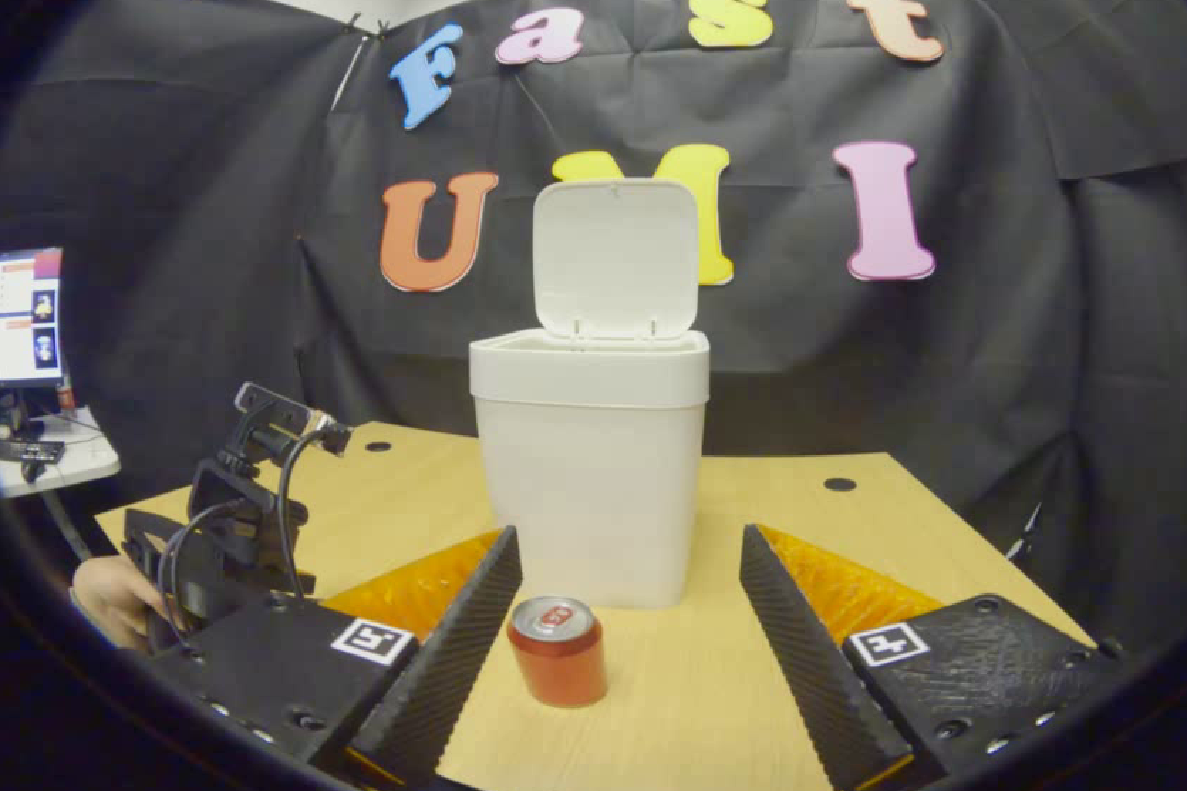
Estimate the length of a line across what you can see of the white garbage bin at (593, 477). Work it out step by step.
True size ≈ 19.3 cm
Edges: (471, 394), (708, 394)
Size in pixels = 708 − 471 = 237 px
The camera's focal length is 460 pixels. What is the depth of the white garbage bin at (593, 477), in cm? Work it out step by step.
Depth = focal length × true size / size in pixels = 460 × 19.3 / 237 = 37.5 cm
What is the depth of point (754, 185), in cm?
79.4
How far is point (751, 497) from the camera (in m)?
0.65
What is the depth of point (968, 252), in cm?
67.0
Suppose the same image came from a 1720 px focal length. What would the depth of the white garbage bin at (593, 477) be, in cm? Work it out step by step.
Depth = focal length × true size / size in pixels = 1720 × 19.3 / 237 = 140.1 cm
